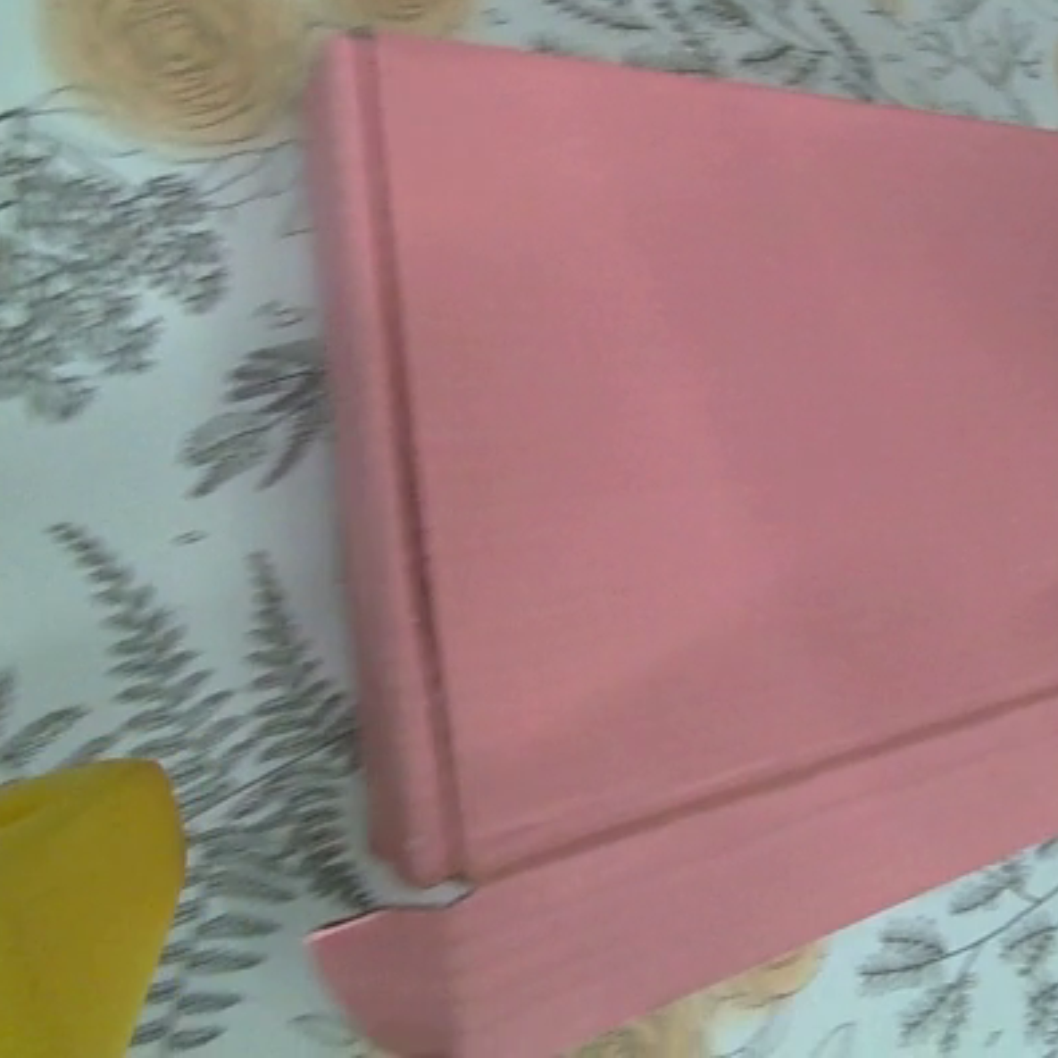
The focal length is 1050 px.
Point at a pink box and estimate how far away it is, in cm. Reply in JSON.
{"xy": [770, 582], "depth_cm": 18.5}
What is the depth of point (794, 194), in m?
0.202
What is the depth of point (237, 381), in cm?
17.0
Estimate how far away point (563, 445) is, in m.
0.168
